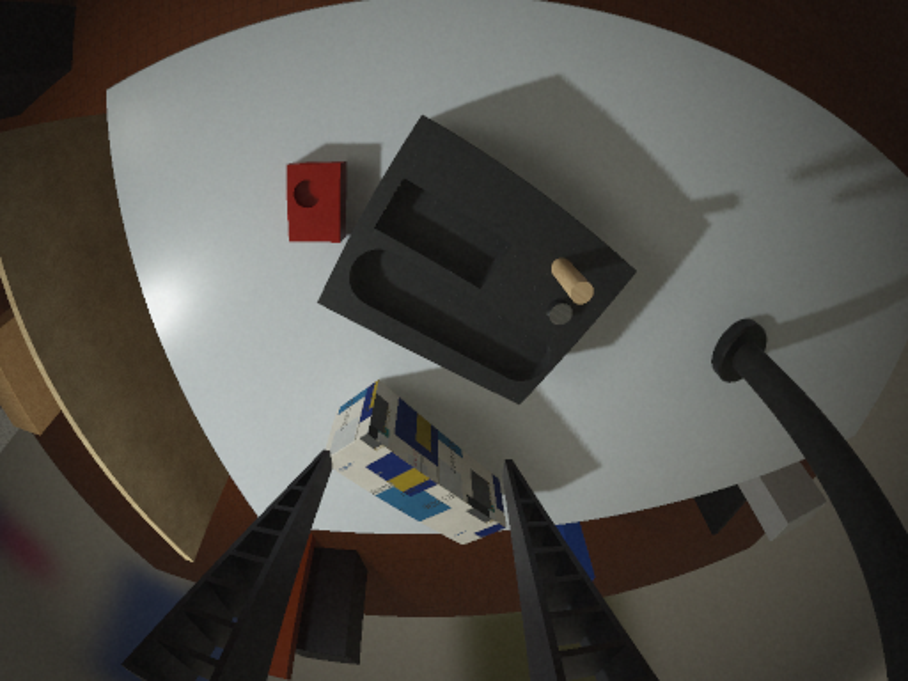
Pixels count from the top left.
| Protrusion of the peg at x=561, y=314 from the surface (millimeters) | 8 mm |
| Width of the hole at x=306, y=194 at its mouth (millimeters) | 23 mm |
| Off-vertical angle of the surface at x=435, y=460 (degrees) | 0 deg |
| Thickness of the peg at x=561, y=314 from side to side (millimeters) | 18 mm |
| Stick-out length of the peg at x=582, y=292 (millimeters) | 45 mm |
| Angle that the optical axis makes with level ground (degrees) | 58 deg |
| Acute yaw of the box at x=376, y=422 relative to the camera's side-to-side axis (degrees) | 52 deg |
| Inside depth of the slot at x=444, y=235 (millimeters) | 15 mm |
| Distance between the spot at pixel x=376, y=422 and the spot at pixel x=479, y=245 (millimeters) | 188 mm |
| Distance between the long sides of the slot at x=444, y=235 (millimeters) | 40 mm |
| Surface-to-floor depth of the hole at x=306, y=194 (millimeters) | 8 mm |
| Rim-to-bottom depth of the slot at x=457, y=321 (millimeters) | 14 mm |
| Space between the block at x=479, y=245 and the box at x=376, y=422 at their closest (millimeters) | 86 mm |
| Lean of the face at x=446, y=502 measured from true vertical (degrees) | 89 deg |
